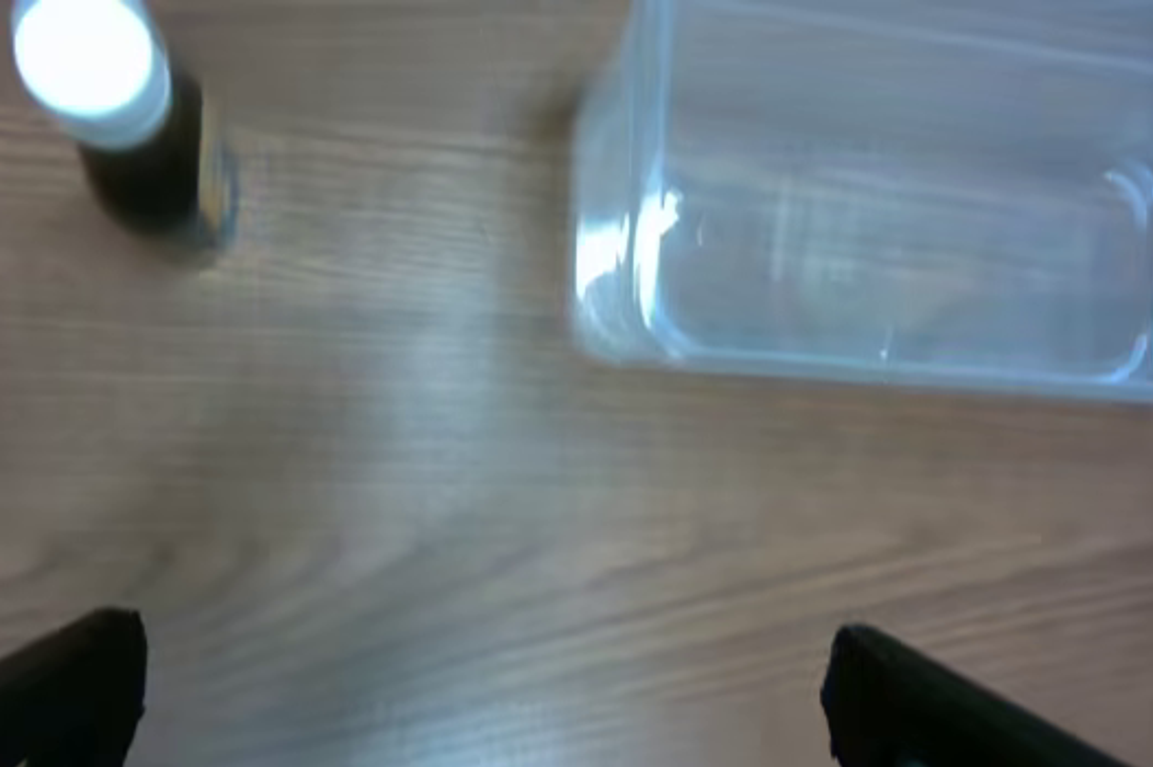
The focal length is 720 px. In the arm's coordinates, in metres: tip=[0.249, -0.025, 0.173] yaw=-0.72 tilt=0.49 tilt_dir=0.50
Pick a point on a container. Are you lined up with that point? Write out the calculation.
Container: at (877, 167)
Going straight down, the gripper lands at: (396, 486)
Gap right in the image ~ 0.214 m
Gap up in the image ~ 0.140 m
Image right, in the arm's axes = (cos(yaw), sin(yaw)) = (cos(-0.72), sin(-0.72)) = (0.752, -0.659)
Image up, in the arm's axes = (-sin(yaw), cos(yaw)) = (0.659, 0.752)
Move = gap right * image right + gap up * image up = 0.214 * (0.752, -0.659) + 0.140 * (0.659, 0.752) = (0.253, -0.036) m
New position = tip + move = (0.249, -0.025) + (0.253, -0.036) = (0.502, -0.061) m
Distance to move = sqrt(0.253**2 + (-0.036)**2) = 0.256 m
Lined up (within 0.02 m)? 0.256 >= 0.02, so no
